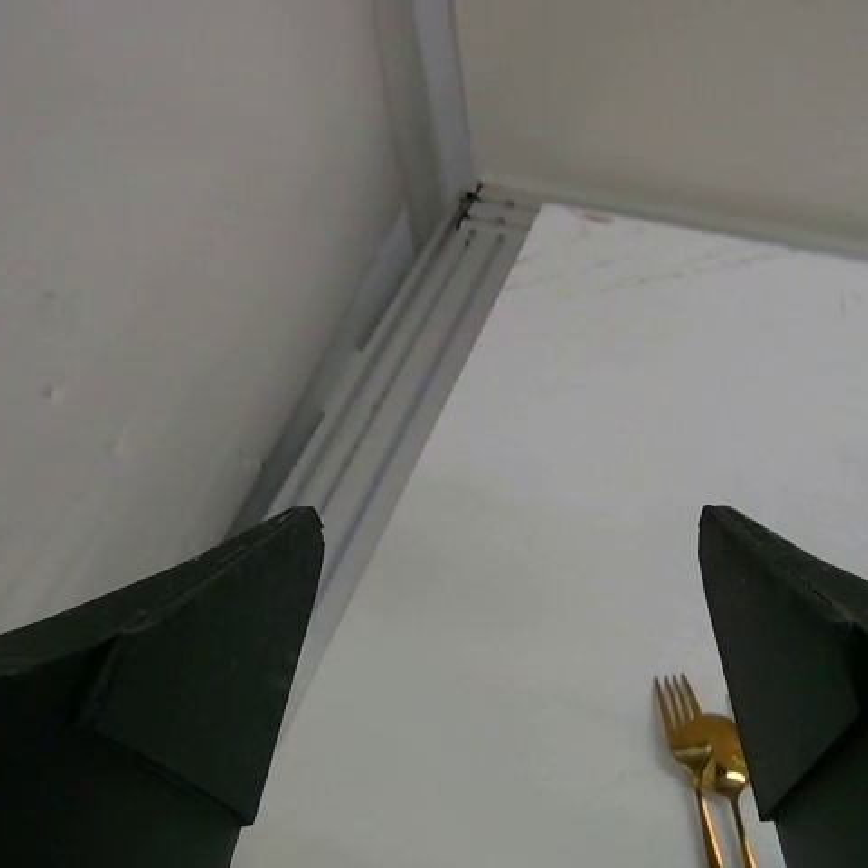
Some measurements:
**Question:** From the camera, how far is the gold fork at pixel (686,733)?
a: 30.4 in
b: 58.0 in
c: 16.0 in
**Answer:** c

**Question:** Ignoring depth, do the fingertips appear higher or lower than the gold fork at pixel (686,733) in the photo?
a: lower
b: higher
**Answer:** b

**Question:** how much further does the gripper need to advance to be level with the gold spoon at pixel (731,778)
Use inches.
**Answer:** 0.8 in.

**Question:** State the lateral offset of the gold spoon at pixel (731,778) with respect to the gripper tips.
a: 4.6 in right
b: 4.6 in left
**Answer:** a

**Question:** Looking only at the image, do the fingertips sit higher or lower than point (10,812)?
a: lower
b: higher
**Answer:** b

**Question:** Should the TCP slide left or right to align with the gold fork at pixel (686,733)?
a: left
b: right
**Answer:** b

